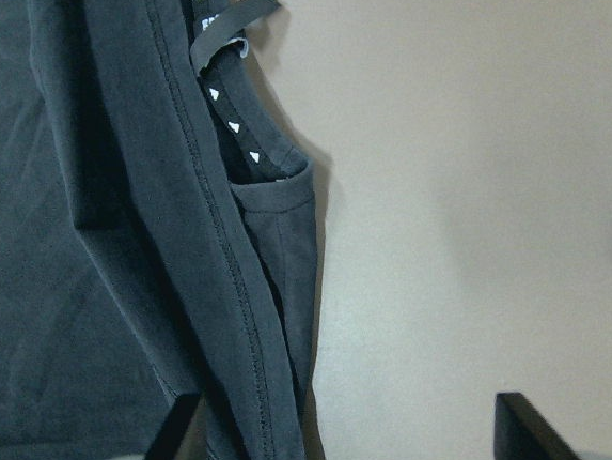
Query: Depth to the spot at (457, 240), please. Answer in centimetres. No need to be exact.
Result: 24 centimetres
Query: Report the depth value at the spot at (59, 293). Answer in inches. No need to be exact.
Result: 12 inches
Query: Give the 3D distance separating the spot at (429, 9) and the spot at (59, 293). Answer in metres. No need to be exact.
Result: 0.26 metres
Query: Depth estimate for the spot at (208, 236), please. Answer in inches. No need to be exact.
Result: 10 inches
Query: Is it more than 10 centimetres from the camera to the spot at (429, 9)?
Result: yes
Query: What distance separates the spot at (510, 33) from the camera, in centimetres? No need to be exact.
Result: 23 centimetres
